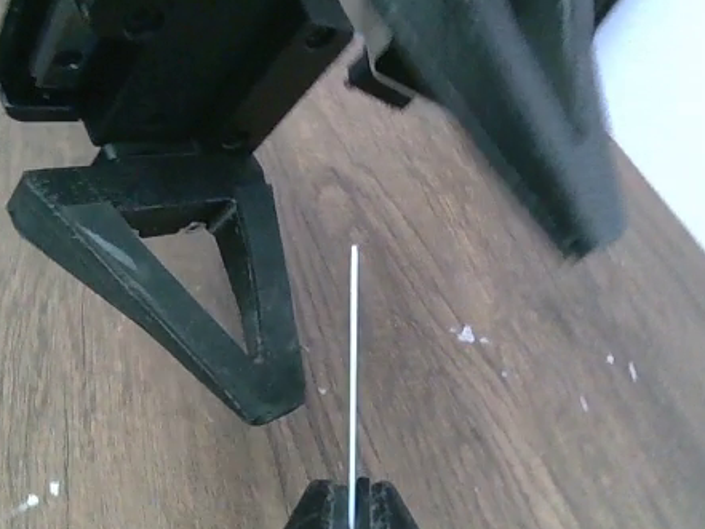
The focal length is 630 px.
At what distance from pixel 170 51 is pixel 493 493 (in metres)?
0.264

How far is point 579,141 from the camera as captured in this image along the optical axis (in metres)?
0.089

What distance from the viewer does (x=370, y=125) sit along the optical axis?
19.99 inches

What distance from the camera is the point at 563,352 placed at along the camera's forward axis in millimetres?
417

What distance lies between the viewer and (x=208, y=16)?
0.424ft

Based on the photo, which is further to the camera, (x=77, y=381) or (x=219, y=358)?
(x=77, y=381)

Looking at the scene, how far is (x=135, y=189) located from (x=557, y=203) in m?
0.101

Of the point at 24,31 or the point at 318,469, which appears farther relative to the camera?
the point at 318,469

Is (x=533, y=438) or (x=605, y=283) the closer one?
(x=533, y=438)

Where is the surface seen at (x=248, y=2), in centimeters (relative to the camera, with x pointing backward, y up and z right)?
(-13.2, 5.5, -2.2)

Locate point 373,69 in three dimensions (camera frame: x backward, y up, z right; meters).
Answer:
(-0.173, 0.053, 0.006)

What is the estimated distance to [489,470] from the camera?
0.320 meters

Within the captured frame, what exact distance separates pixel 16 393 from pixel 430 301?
23.9 centimetres

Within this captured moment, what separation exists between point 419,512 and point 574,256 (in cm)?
23.1

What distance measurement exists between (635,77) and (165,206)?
702mm

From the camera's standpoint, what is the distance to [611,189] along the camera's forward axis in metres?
0.092

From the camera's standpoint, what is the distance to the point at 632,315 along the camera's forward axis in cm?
48.7

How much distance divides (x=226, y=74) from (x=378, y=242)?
0.264 m

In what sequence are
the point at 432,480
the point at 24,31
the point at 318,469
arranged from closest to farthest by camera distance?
the point at 24,31 → the point at 318,469 → the point at 432,480

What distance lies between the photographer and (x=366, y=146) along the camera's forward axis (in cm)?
48.5

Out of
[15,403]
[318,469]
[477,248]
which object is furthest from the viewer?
[477,248]

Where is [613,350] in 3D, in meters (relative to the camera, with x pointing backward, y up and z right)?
(-0.443, -0.062, 0.185)

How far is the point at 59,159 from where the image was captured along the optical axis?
338 millimetres
